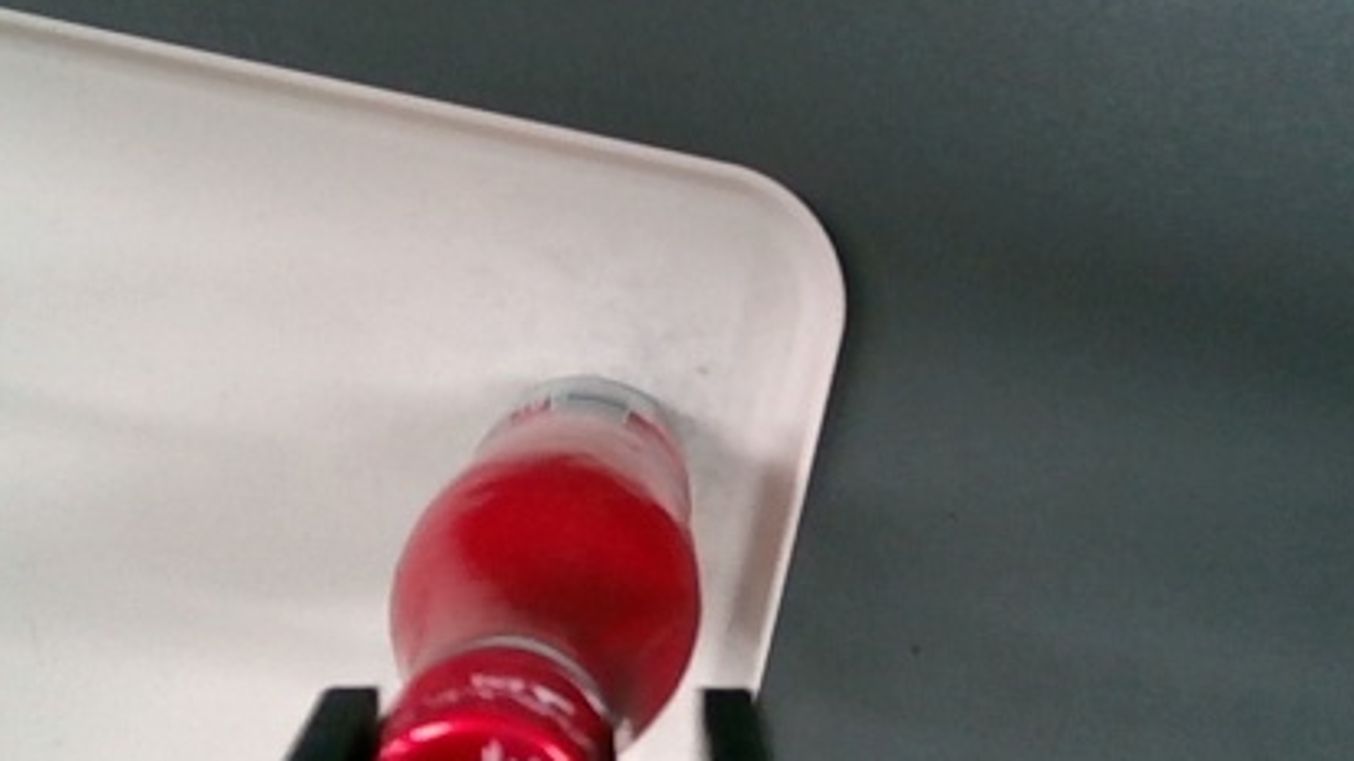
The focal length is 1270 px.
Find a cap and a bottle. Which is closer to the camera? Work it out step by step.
Cap: pixel (496, 749), depth: about 13.4 cm
Bottle: pixel (545, 601), depth: about 17.9 cm
Depths: 13.4 < 17.9
Answer: cap
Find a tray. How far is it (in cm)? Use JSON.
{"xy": [14, 372], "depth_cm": 32.1}
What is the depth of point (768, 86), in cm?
31.4
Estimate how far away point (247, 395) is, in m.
0.320
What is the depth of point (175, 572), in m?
0.324
